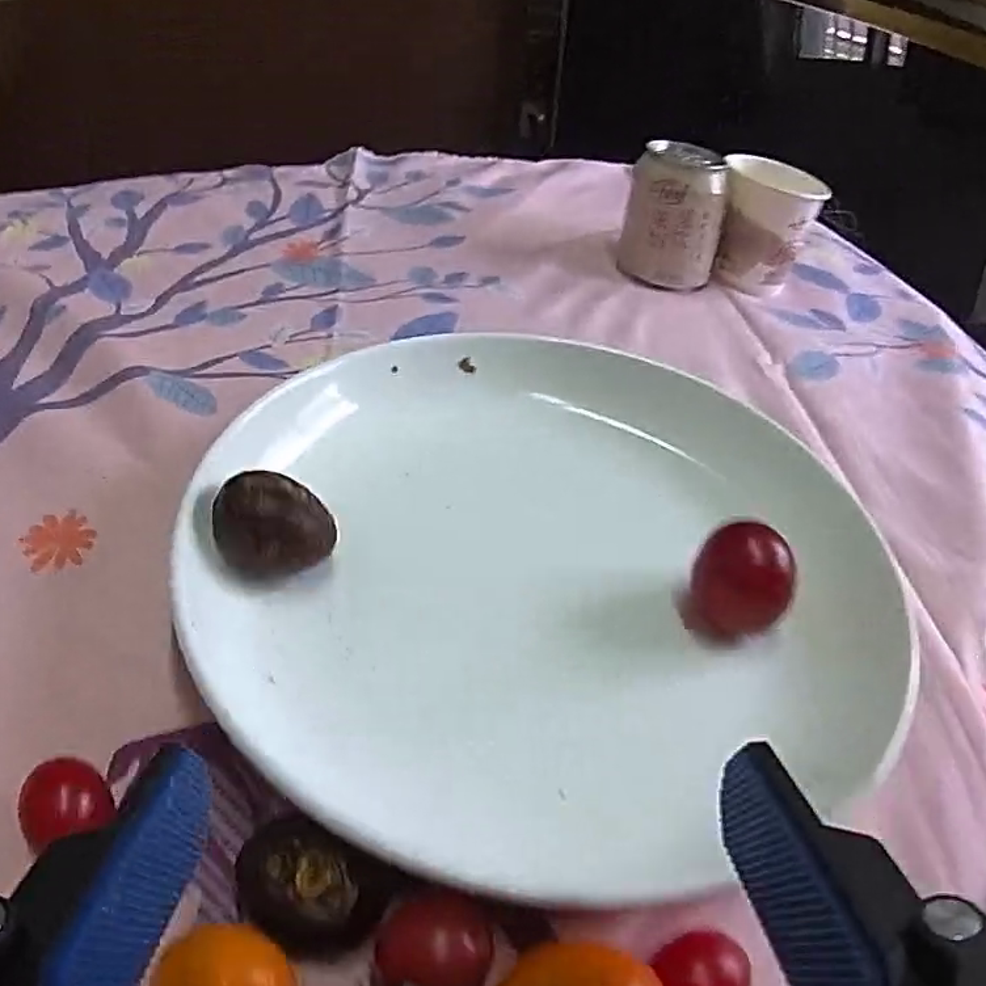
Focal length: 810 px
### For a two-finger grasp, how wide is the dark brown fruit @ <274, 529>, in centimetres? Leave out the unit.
3.9

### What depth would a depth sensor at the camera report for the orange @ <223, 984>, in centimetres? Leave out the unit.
15.5

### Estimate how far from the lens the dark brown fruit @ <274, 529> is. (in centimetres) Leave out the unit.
26.0

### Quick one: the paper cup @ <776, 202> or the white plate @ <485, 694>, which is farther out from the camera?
paper cup

